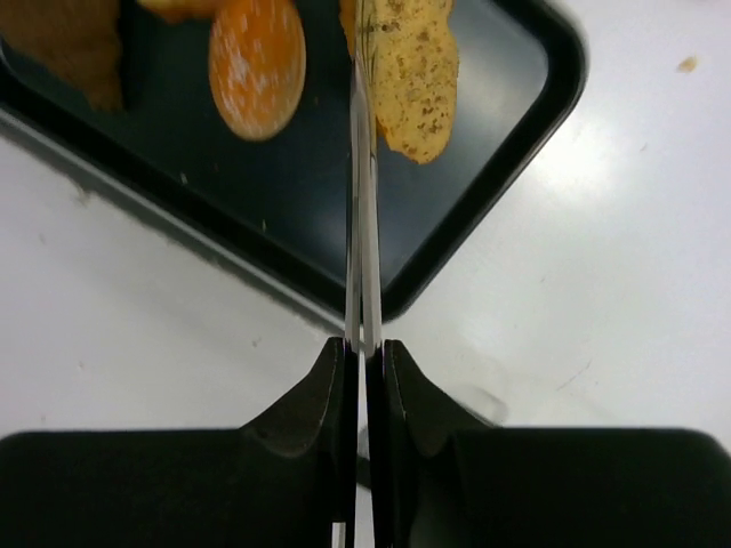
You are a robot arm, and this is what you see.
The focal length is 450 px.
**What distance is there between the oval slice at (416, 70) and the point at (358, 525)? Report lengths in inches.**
About 16.7 in

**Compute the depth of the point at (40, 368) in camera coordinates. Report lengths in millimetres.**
About 387 mm

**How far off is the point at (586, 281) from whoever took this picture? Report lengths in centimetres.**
About 34.1 cm

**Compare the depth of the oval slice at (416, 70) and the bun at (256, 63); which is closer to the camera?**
The oval slice

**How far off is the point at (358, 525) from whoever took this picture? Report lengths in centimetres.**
About 45.0 cm

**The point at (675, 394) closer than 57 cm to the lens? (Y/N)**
Y

